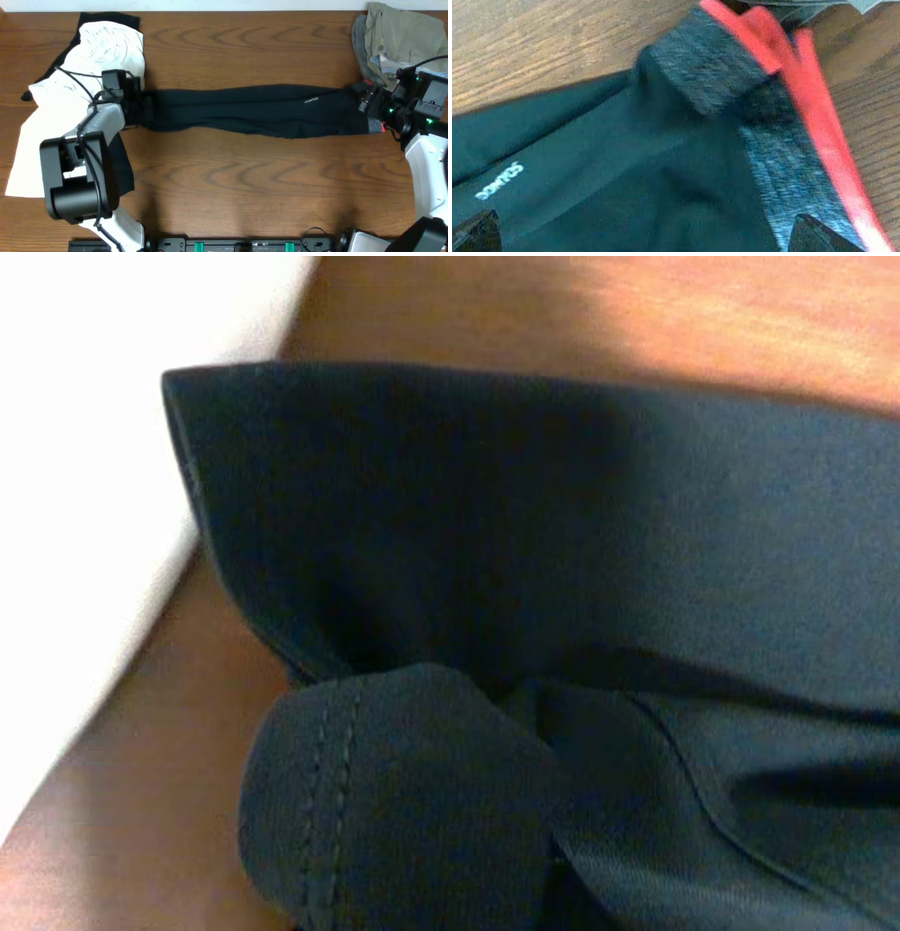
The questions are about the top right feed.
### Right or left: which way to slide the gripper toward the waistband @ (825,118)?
right

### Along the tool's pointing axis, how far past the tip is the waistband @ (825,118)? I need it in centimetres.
about 10.9 centimetres

